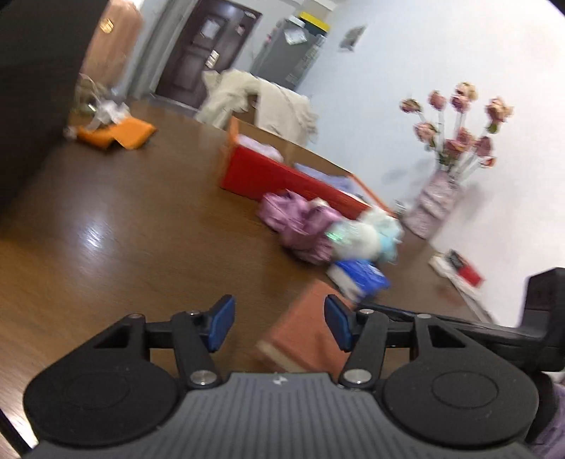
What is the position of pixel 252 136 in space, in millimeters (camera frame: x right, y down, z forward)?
(-64, -216, 544)

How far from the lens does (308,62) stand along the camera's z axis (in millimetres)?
2576

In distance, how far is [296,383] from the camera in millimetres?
58

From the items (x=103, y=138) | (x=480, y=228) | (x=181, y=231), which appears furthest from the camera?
(x=480, y=228)

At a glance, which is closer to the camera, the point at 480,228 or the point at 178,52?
the point at 480,228

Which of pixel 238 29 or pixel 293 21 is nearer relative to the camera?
pixel 293 21

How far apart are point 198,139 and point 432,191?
73.4cm

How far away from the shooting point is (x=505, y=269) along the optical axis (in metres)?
0.576

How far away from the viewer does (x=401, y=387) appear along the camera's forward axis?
0.052 m

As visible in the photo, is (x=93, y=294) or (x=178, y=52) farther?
(x=178, y=52)

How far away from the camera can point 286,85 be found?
9.005 ft

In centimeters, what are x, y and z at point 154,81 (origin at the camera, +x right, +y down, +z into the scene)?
(-216.0, -260.7, 353.0)

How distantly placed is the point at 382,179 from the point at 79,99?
1.227 metres

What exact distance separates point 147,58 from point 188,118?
11.508ft

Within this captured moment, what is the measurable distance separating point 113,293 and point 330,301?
0.149m

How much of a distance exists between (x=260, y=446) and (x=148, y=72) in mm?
4488

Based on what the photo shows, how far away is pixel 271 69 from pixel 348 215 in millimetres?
2867

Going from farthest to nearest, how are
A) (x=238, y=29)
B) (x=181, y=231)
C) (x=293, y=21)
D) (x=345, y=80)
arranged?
(x=238, y=29), (x=293, y=21), (x=345, y=80), (x=181, y=231)

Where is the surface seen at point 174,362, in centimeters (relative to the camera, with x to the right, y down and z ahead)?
(-6.8, 8.1, 14.5)

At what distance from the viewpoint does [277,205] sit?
1.105ft

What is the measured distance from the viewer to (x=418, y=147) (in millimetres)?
1024

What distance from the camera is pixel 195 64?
3621 mm

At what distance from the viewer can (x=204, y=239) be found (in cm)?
26.2
